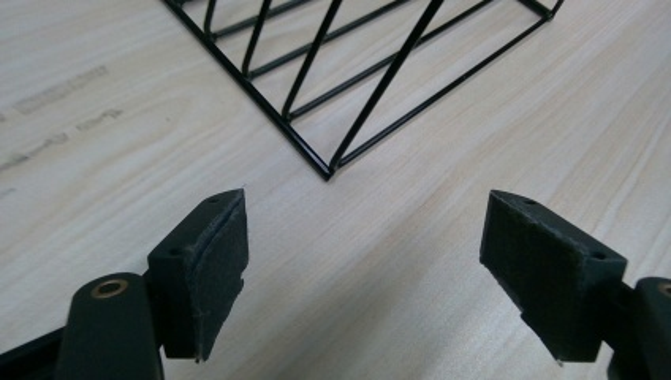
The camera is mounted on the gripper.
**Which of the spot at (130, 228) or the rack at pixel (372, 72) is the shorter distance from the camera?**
the spot at (130, 228)

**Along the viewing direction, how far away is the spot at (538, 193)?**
approx. 0.162 m

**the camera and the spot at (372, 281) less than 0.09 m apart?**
no

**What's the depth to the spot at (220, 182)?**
approx. 0.145 m

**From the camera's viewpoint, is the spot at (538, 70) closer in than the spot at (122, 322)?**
no

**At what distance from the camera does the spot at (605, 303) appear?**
approx. 0.063 m

